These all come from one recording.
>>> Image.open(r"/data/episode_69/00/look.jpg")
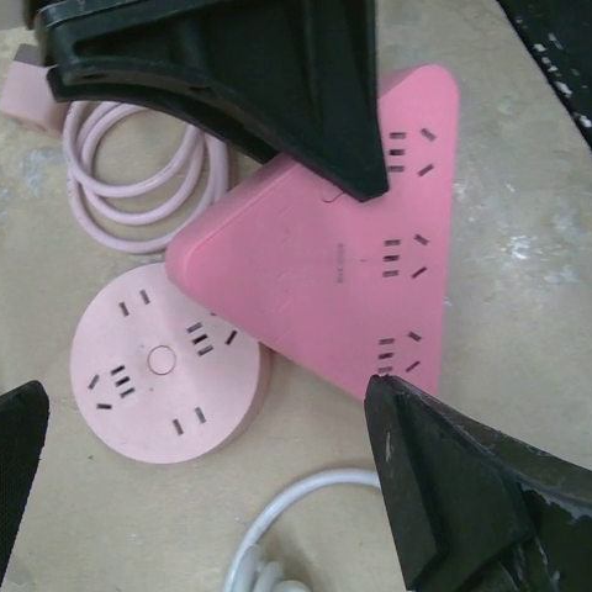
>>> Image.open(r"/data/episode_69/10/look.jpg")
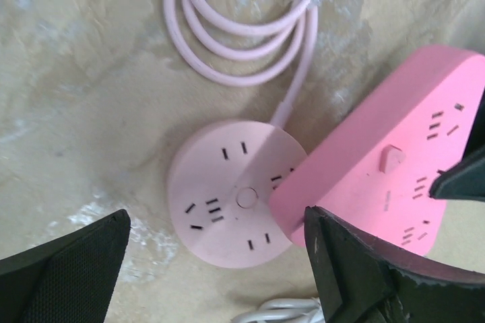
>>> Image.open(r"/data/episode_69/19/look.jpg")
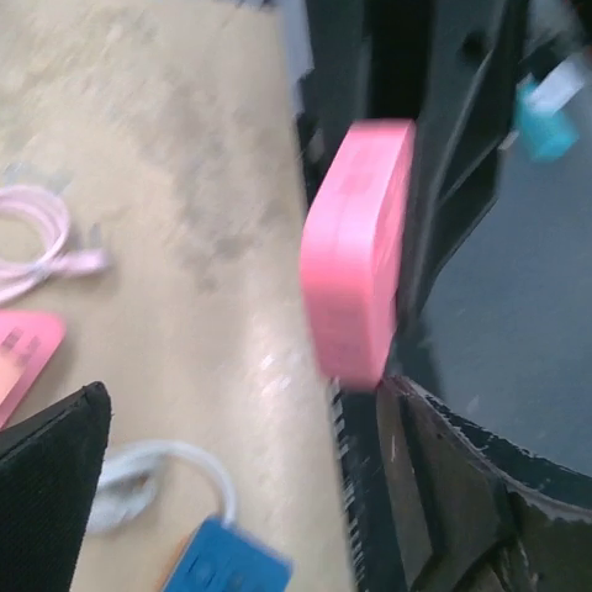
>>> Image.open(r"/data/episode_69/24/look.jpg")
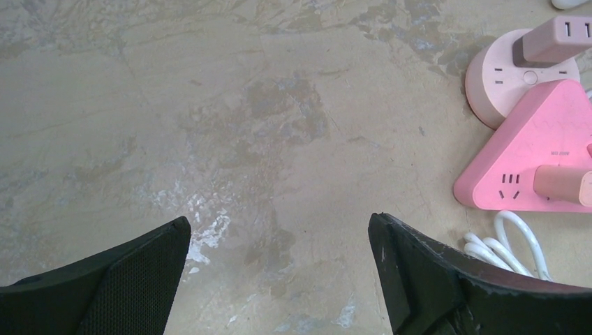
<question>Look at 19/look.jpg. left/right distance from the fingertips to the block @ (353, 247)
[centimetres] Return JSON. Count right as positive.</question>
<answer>{"right_cm": 2.4}</answer>
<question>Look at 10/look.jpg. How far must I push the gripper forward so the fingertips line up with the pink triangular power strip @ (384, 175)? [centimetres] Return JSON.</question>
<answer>{"value_cm": 1.8}</answer>
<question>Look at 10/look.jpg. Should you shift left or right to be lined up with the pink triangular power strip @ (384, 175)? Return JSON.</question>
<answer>{"value": "right"}</answer>
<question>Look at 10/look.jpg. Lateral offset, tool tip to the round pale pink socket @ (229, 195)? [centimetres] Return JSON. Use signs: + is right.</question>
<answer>{"right_cm": 0.4}</answer>
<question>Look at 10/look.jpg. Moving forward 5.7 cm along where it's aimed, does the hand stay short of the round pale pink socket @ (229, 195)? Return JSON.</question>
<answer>{"value": false}</answer>
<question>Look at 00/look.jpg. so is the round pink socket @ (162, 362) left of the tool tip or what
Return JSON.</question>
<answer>{"value": true}</answer>
